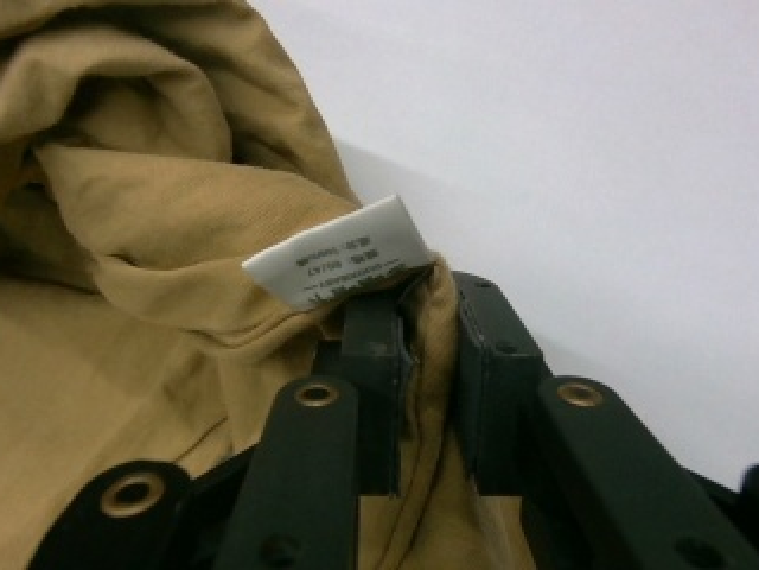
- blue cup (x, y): No blue cup visible
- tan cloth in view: Yes
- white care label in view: Yes
